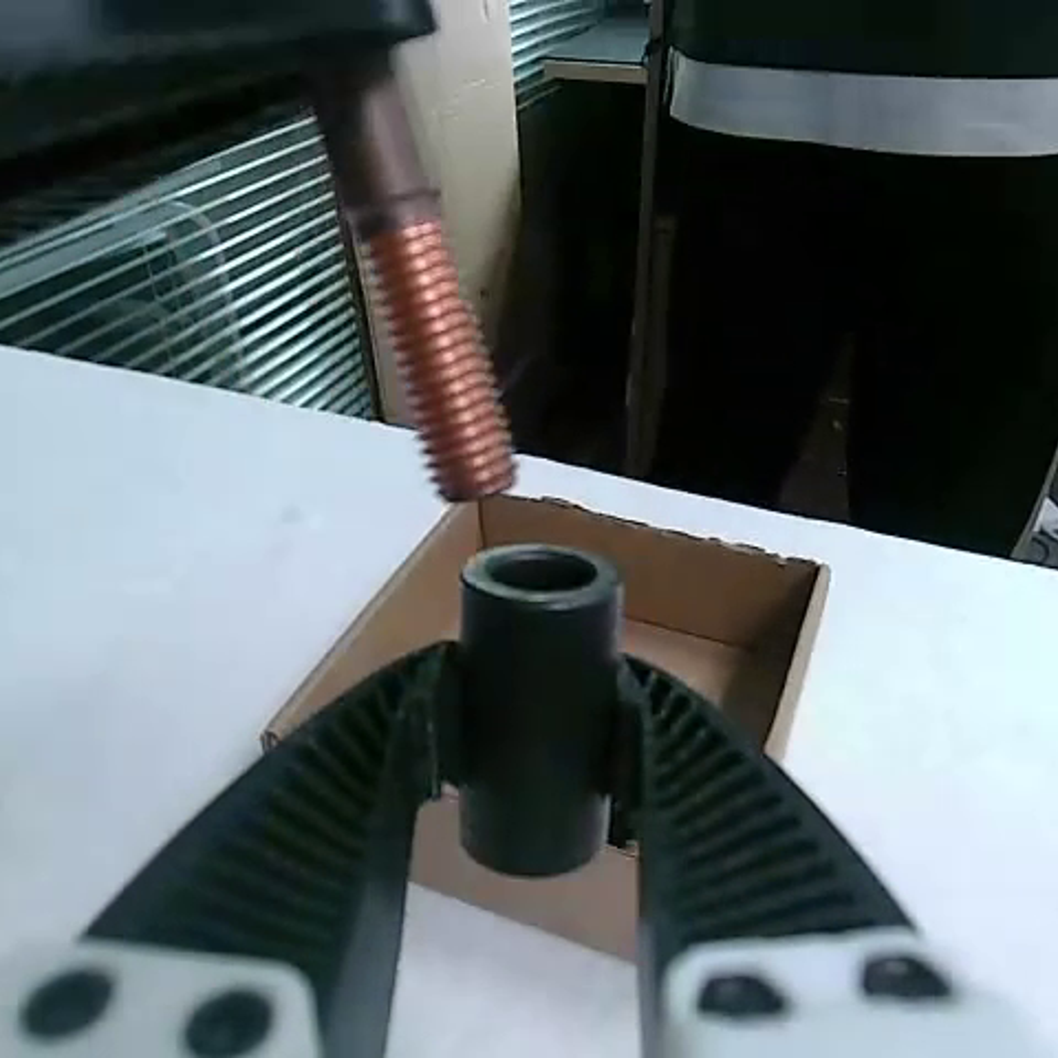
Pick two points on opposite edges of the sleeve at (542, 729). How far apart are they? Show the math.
True size ≈ 4.5 cm
Edge pixels: (534, 879), (554, 547)
Size in pixels = √((554 - 534)² + (879 - 547)²) = 333 px
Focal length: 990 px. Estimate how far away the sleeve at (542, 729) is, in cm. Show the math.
Distance = focal length · true size / size in pixels = 990 · 4.5 / 333 = 13.4 cm
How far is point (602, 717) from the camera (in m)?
0.13
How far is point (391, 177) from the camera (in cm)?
9.2
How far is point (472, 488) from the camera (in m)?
0.10
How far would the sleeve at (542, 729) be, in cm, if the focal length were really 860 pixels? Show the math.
Distance = focal length · true size / size in pixels = 860 · 4.5 / 333 = 11.6 cm
